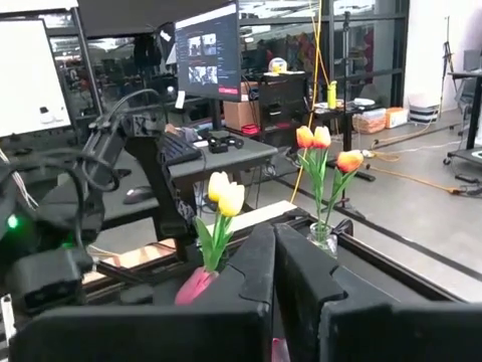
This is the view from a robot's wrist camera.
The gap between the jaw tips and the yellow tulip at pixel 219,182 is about 38 cm.
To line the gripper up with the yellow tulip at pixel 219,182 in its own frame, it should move 5 cm to the left and 12 cm down.
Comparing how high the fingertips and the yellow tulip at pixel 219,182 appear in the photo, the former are lower.
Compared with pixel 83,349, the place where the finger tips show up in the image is higher.
